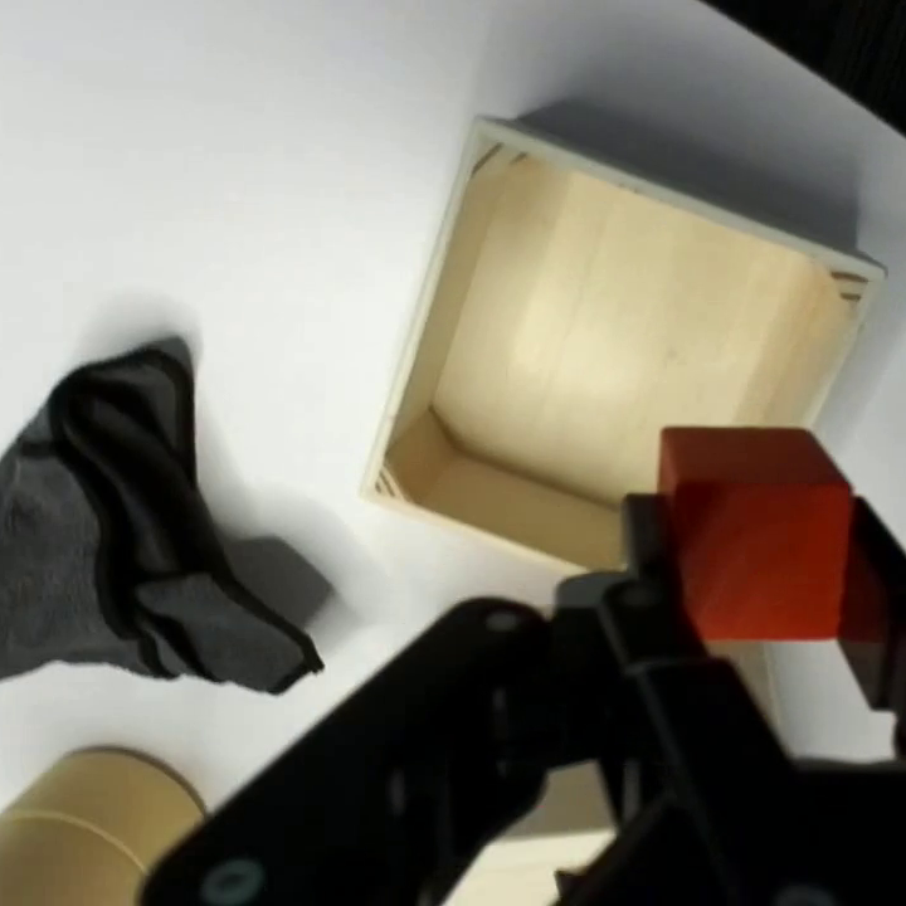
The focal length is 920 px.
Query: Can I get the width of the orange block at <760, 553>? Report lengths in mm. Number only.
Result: 32
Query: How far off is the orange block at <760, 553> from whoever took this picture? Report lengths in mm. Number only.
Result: 156
